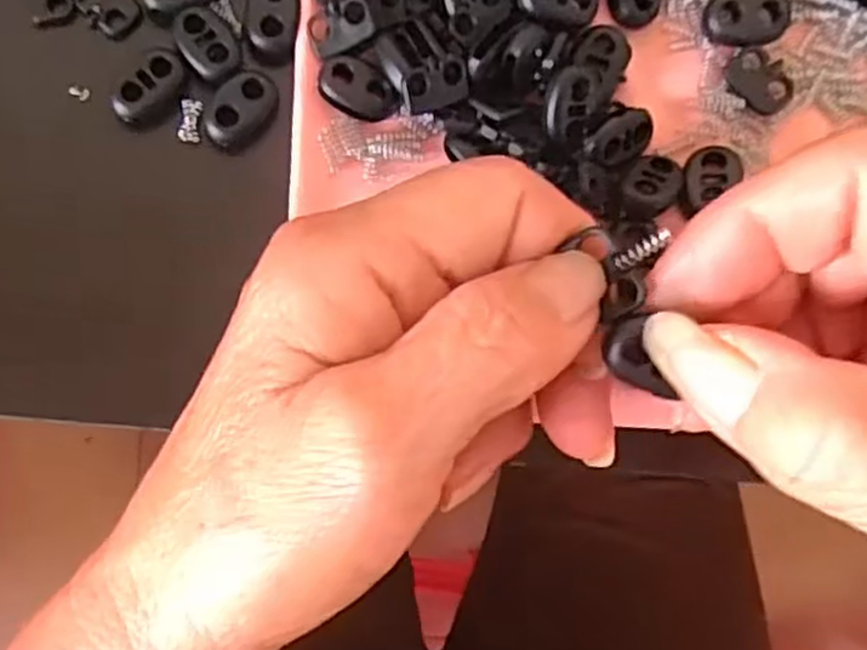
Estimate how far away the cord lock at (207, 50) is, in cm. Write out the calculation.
Endpoints: (184, 9), (232, 75)
Actual size ≈ 2.1 cm
Size in the image = √((232 - 184)² + (75 - 9)²) = 82 px
Focal length ≈ 820 px
Depth = focal length × actual size / size in the image = 820 × 2.1 / 82 = 21.0 cm
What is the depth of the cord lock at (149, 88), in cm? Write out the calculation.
Endpoints: (180, 58), (122, 122)
Actual size ≈ 2.3 cm
Size in the image = √((180 - 122)² + (122 - 58)²) = 86 px
Depth = focal length × actual size / size in the image = 820 × 2.3 / 86 = 21.9 cm
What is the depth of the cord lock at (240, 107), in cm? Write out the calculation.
Endpoints: (270, 79), (211, 143)
Actual size ≈ 2.3 cm
Size in the image = √((270 - 211)² + (143 - 79)²) = 87 px
Depth = focal length × actual size / size in the image = 820 × 2.3 / 87 = 21.7 cm
